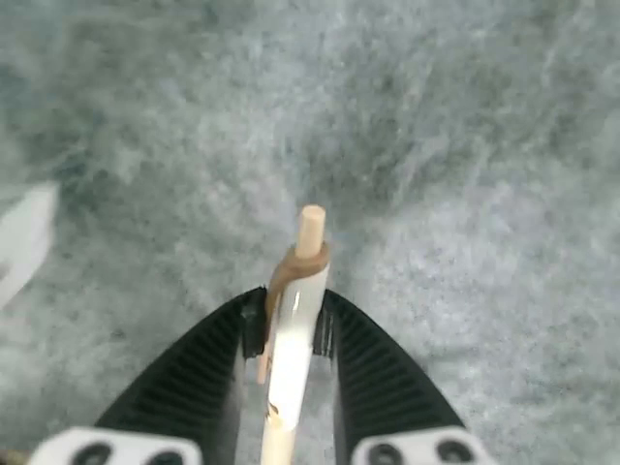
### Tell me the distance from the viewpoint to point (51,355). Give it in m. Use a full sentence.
Relative to the camera, point (51,355) sits at a depth of 0.183m.

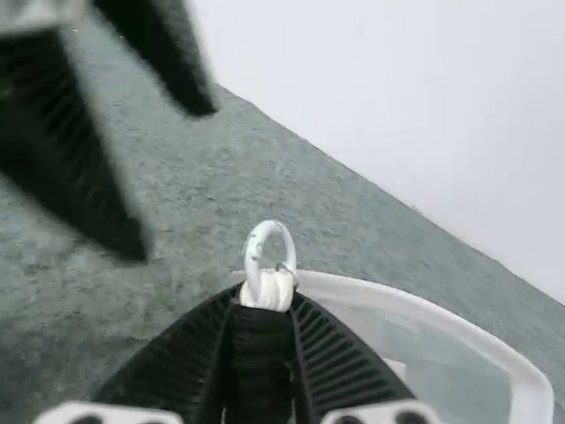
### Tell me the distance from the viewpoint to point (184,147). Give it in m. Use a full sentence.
Relative to the camera, point (184,147) sits at a depth of 0.461m.

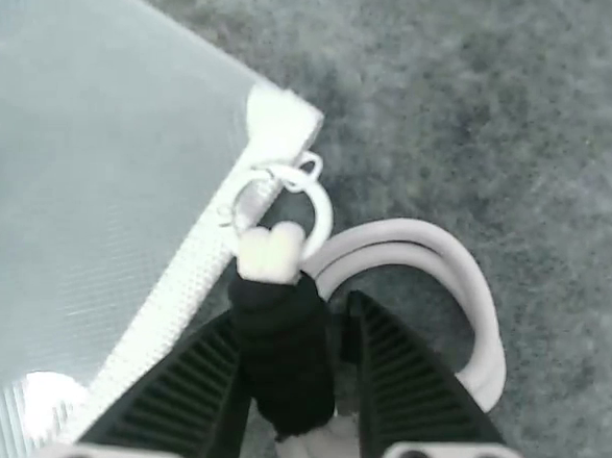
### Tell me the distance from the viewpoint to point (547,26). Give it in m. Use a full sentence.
Relative to the camera, point (547,26) sits at a depth of 0.155m.

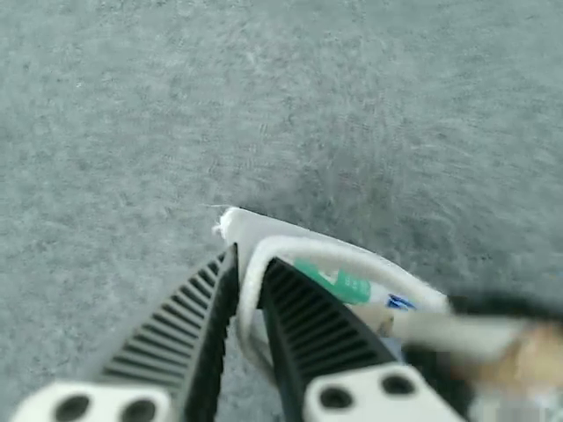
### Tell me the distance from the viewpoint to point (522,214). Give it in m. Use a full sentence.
Relative to the camera, point (522,214) sits at a depth of 0.308m.

